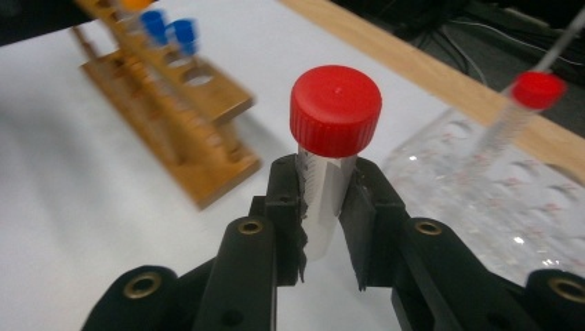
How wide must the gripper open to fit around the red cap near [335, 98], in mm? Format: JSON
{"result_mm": 17}

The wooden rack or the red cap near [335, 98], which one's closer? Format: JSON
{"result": "red cap"}

